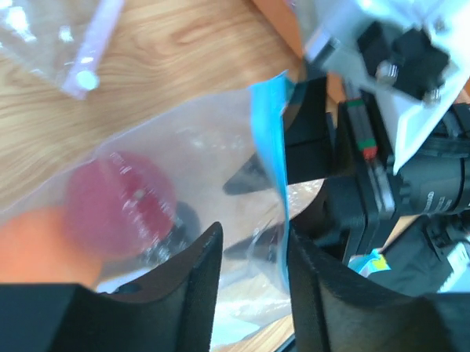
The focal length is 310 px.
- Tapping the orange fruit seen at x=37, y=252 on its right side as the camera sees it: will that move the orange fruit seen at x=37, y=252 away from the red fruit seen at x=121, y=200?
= yes
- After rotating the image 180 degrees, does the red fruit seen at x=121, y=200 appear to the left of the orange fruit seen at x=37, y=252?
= yes
